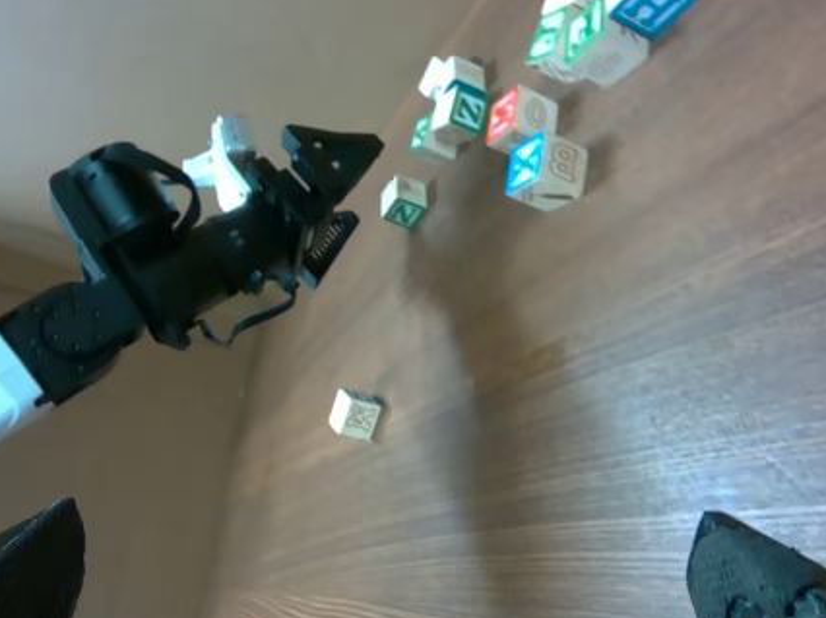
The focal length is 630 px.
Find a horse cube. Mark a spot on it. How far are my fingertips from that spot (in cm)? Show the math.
Where the fingertips would meet: pixel (385, 541), depth ≈ 9.5 cm
Horse cube: pixel (520, 117), depth ≈ 37.1 cm
Ahead = object depth − fingertip depth = 37.1 − 9.5 = 27.6 cm
Right of the fingertips ≈ 7.9 cm
Down from the fingertips ≈ -14.9 cm
Total distance = √(ahead² + right² + down²) = √(27.6² + 7.9² + (-14.9)²) = 32.3 cm
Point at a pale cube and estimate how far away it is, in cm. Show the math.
Position in the image: (607, 51)
Edge pixels: (573, 19), (627, 72)
Size in pixels = √((627 − 573)² + (72 − 19)²) = 76 px
Real size ≈ 4.0 cm
Distance = focal length × real size / size in pixels = 630 × 4.0 / 76 = 33.2 cm
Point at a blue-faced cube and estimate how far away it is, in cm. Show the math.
Position in the image: (545, 175)
Edge pixels: (508, 166), (583, 177)
Size in pixels = √((583 − 508)² + (177 − 166)²) = 76 px
Real size ≈ 4.1 cm
Distance = focal length × real size / size in pixels = 630 × 4.1 / 76 = 34.0 cm
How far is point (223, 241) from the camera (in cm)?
42.9
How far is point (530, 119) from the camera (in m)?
0.373
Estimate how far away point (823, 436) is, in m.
0.190
